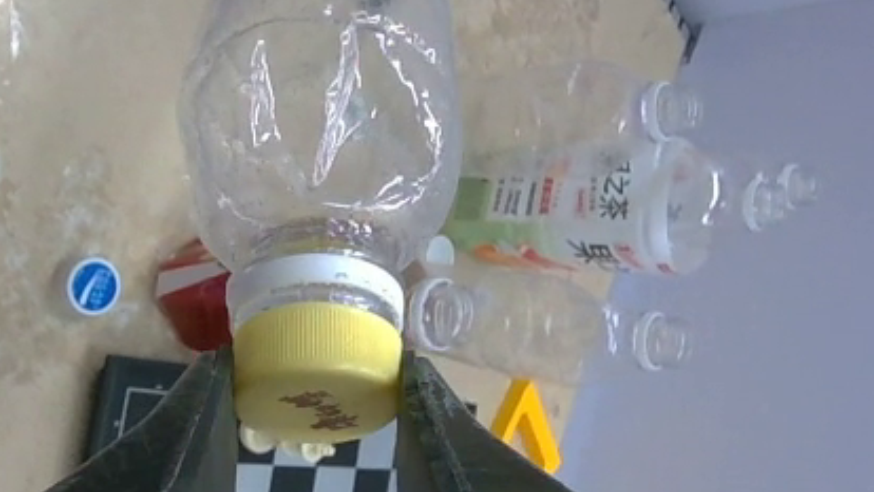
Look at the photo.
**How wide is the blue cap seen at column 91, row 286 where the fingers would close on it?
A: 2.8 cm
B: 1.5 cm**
A

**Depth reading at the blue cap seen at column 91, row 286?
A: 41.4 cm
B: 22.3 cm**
A

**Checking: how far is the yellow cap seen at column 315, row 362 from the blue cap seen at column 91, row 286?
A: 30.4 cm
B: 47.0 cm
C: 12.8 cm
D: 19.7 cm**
A

